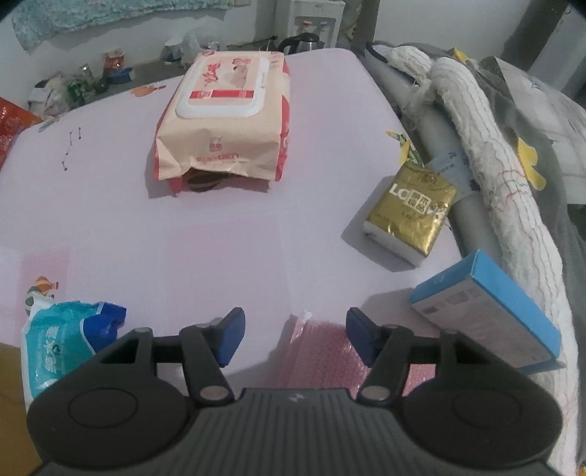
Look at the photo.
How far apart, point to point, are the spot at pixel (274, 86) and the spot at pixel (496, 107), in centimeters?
24.4 centimeters
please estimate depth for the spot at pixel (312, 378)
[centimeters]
16.7 centimeters
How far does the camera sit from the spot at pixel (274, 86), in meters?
0.218 meters
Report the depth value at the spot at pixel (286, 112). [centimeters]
21.4 centimeters
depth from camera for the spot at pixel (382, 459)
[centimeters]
3.9 centimeters
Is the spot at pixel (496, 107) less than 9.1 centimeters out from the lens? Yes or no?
No
